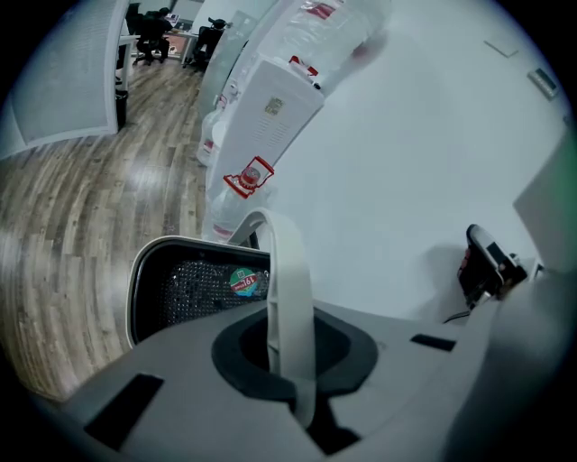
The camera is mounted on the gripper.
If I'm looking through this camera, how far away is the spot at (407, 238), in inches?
around 10.4 inches
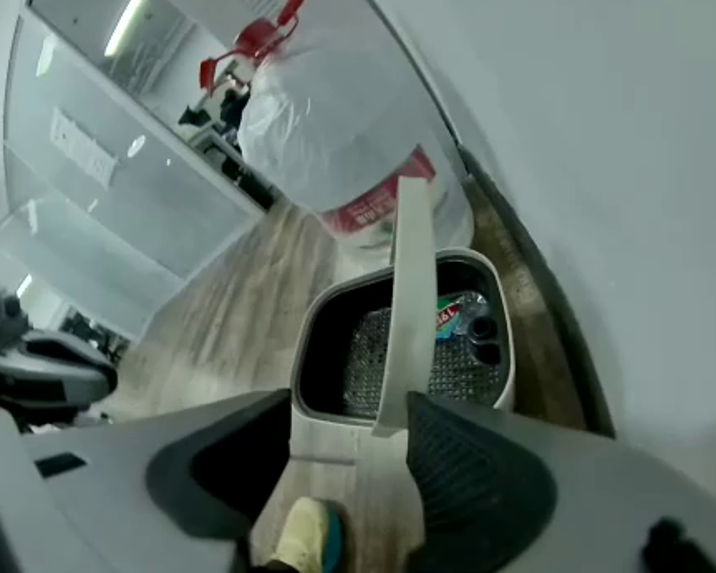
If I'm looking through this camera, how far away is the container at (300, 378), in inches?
around 11.9 inches
